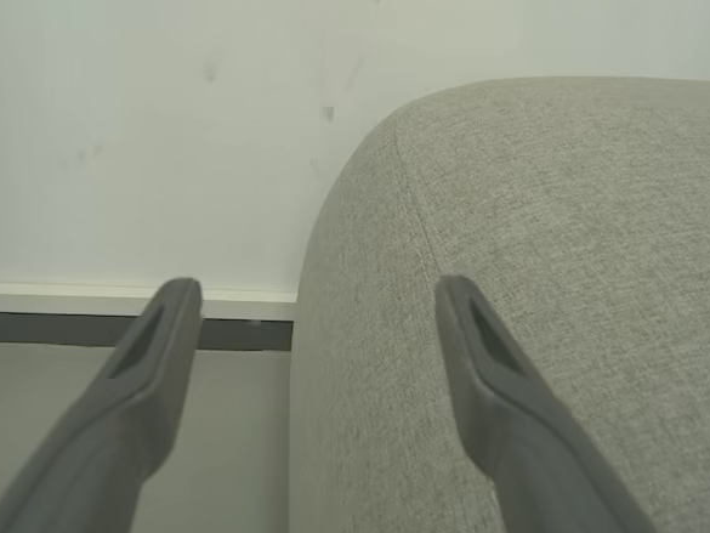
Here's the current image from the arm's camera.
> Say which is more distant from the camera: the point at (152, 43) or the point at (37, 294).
The point at (37, 294)
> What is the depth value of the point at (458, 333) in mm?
92 mm
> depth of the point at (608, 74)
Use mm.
441 mm
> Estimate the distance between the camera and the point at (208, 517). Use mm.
439 mm
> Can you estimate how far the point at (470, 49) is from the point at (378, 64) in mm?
67 mm
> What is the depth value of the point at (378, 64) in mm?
429 mm
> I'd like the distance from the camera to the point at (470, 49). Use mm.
427 mm
